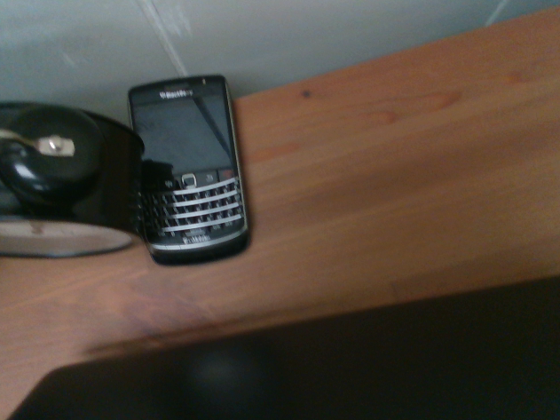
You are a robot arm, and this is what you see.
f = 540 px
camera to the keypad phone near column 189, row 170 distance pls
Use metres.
Maybe 0.290 metres.
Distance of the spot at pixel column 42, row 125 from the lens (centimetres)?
Approximately 19.6 centimetres.
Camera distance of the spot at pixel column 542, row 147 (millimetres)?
About 304 millimetres.
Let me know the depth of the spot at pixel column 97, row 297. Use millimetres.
It's 295 millimetres away.
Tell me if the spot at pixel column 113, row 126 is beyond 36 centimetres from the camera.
no
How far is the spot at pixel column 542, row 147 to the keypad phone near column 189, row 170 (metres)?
0.197 metres or so.
